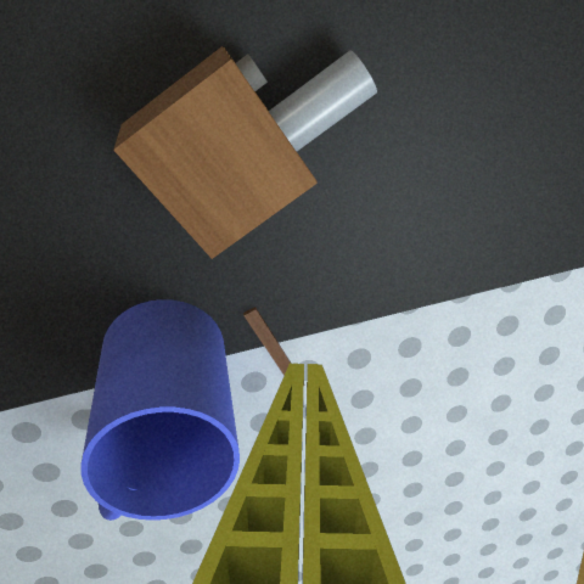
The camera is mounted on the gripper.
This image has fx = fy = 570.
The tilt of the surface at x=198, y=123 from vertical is 90 degrees.
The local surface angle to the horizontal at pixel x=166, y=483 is 90 degrees.
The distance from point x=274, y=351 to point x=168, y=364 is 4 inches.
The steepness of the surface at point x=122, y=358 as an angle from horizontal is 90 degrees.
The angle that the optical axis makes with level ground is 59 degrees.
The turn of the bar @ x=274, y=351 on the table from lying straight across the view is 64 degrees.
